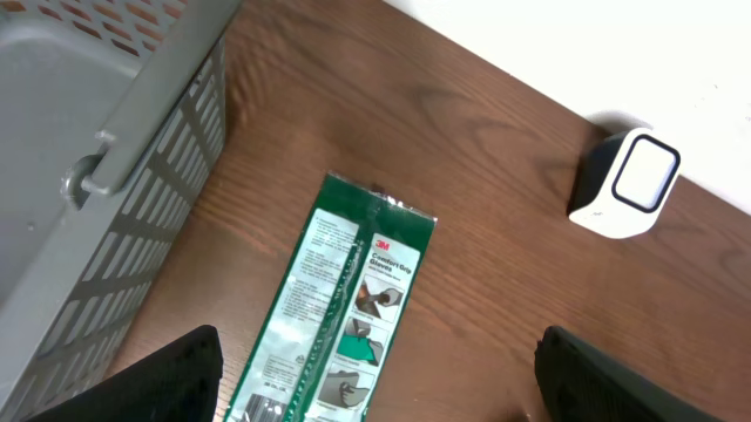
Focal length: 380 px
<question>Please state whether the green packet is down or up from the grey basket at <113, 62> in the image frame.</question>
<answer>Down</answer>
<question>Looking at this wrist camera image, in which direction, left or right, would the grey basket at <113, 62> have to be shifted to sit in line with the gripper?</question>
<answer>Right</answer>
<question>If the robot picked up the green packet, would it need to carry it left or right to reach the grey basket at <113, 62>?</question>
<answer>Left</answer>
